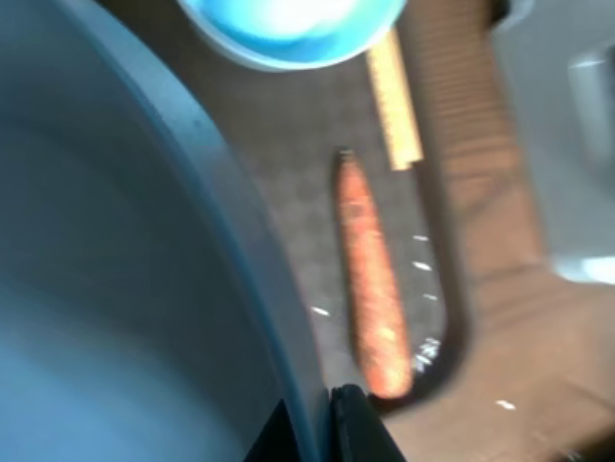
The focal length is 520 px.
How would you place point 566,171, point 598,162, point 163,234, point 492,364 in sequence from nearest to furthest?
1. point 163,234
2. point 598,162
3. point 566,171
4. point 492,364

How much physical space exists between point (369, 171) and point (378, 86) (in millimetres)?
49

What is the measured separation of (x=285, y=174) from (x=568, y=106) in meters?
0.160

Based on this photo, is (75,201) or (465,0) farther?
(465,0)

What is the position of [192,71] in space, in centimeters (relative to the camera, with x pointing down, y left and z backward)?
(-8.2, 5.9, -26.4)

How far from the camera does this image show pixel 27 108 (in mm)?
115

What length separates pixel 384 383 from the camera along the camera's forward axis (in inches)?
10.55

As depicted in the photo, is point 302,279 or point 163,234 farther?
point 302,279

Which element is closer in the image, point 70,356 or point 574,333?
point 70,356

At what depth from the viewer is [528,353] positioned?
0.326 meters

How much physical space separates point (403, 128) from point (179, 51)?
0.130 meters

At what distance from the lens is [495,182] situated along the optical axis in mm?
318

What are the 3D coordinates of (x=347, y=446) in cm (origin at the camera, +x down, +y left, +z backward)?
(2.9, -0.5, -6.9)

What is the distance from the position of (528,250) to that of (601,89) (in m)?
0.108

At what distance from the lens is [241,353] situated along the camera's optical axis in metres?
0.114

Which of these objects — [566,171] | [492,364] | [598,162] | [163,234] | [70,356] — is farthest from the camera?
[492,364]

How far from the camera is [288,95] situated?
278 mm

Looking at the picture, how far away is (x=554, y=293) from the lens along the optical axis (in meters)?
0.330

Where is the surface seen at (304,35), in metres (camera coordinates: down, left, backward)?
(-0.098, 0.001, -0.258)

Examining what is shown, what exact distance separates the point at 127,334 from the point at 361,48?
17.2cm

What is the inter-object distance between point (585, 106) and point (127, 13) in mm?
241

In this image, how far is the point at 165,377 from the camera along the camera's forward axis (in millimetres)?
128

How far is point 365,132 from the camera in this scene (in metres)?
0.290
